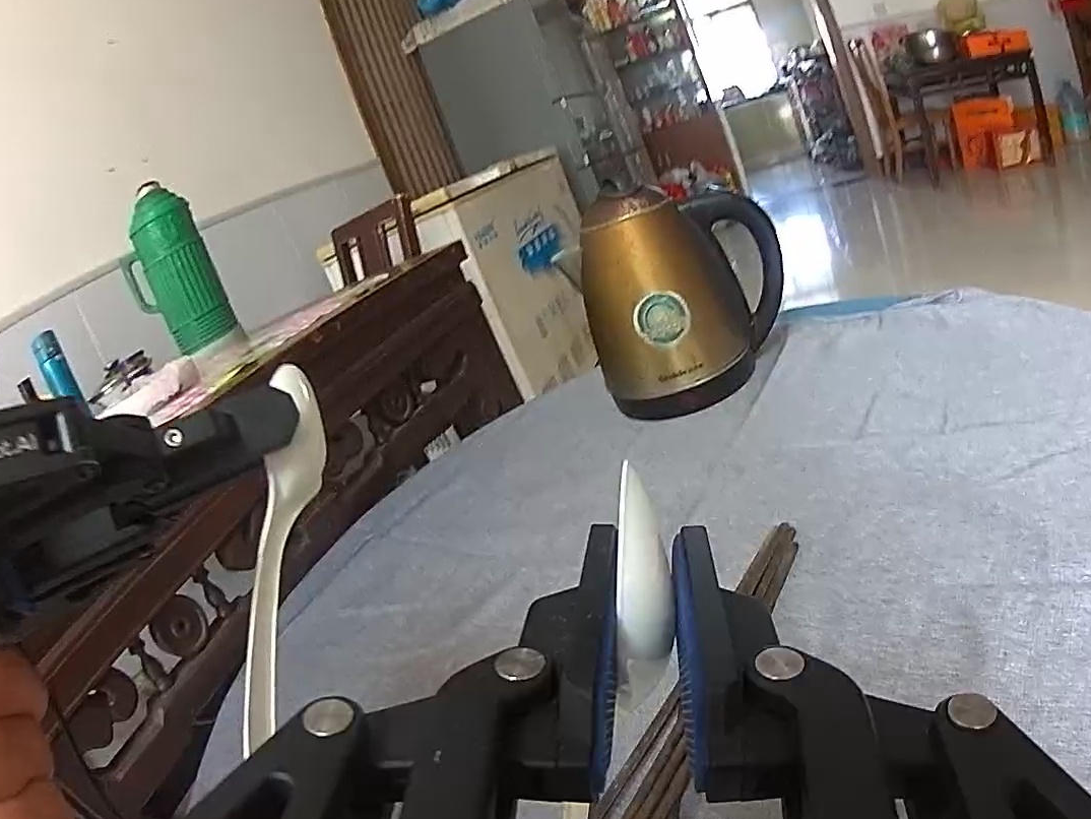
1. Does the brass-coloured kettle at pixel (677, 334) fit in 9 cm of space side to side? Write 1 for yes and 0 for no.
0
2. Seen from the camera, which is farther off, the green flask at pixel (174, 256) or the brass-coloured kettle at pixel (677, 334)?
The green flask
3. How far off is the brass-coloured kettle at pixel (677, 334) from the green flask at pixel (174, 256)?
84.4 cm
